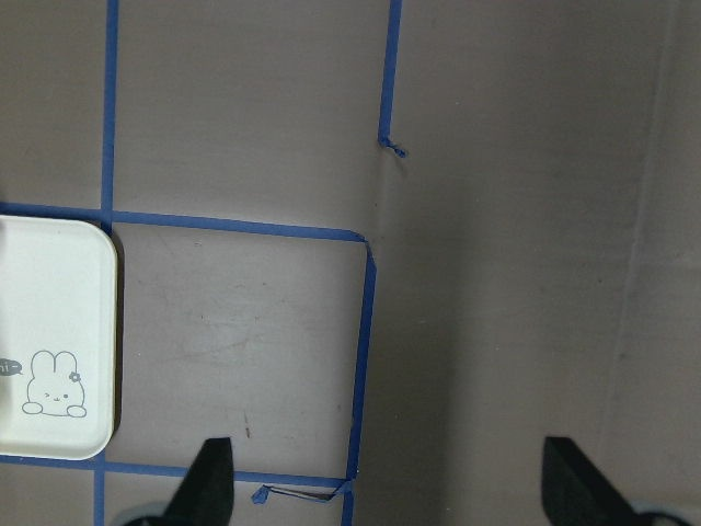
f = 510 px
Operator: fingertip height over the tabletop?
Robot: I'd estimate 31.0 cm.
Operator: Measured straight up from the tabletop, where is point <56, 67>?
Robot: It's 0.0 cm up.
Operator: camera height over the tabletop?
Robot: The camera is at 46.1 cm.
